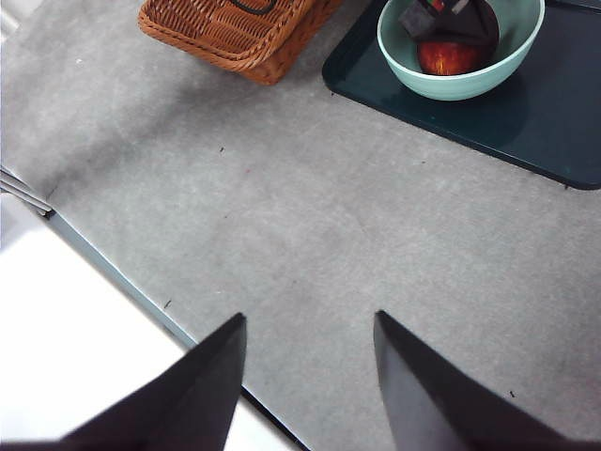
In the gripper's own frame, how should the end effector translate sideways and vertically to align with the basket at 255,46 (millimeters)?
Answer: left: 46 millimeters, then up: 83 millimeters
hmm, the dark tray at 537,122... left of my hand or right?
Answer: right
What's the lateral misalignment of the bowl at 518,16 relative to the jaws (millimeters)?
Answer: right: 163 millimeters
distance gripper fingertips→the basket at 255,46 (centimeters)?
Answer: 31.4 centimeters
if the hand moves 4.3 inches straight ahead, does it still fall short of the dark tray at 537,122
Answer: yes
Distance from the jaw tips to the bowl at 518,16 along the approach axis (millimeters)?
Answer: 261 millimeters
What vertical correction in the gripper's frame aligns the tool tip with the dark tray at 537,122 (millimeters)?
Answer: up: 27 millimeters
